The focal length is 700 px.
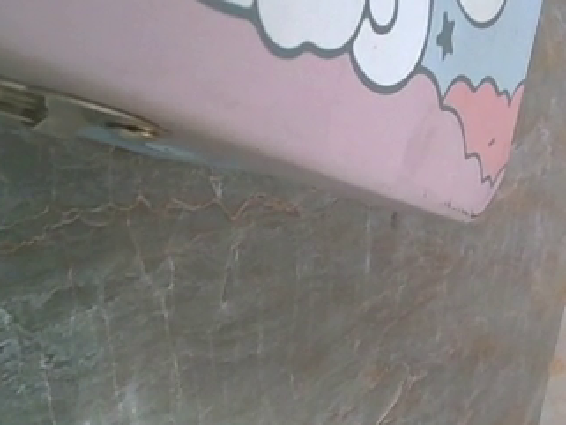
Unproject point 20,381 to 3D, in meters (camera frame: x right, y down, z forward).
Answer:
(-0.051, 0.033, 0.135)

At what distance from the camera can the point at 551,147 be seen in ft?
1.407

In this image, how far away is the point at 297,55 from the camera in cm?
6.5

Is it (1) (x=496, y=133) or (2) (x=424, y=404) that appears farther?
(2) (x=424, y=404)

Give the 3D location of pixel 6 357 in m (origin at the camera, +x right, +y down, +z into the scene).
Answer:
(-0.052, 0.027, 0.132)

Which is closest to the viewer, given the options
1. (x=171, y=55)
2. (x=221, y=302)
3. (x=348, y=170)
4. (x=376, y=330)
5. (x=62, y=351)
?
(x=171, y=55)

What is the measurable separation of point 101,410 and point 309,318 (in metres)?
0.084

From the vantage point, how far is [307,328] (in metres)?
0.221

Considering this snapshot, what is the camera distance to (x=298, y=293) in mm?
214

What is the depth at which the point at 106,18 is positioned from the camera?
4.7 cm

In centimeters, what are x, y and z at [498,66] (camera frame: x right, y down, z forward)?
(3.4, -2.3, 11.0)

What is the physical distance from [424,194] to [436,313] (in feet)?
0.749

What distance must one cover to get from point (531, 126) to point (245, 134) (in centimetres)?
35.8

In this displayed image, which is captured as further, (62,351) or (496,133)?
(62,351)

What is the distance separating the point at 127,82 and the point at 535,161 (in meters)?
0.389

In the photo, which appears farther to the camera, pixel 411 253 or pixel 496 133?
pixel 411 253

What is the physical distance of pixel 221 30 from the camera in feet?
0.185

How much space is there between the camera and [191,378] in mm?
178

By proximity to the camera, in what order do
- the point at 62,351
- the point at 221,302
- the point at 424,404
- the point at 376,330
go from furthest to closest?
the point at 424,404 → the point at 376,330 → the point at 221,302 → the point at 62,351

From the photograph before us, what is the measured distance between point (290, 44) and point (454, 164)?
4.6 centimetres

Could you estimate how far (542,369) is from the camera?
52.2cm

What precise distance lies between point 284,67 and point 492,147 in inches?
2.44

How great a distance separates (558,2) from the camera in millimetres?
389
